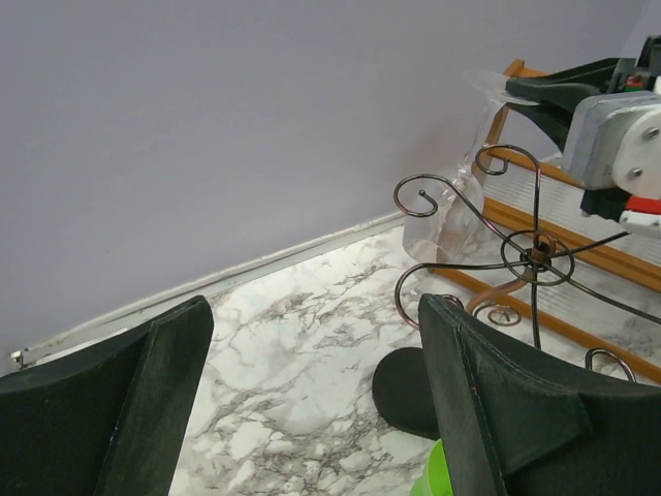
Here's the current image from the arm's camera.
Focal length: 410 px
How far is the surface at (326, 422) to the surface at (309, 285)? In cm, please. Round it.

Estimated: 23 cm.

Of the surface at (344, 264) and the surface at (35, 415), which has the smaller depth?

The surface at (35, 415), by the look of it.

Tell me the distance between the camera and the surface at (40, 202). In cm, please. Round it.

That's 50 cm.

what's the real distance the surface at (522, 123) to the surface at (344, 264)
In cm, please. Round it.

The distance is about 44 cm.

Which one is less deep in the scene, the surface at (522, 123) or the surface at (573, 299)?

Should be the surface at (573, 299).

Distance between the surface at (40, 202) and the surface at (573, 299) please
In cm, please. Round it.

Roughly 79 cm.

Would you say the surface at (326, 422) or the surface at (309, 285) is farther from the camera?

The surface at (309, 285) is further.

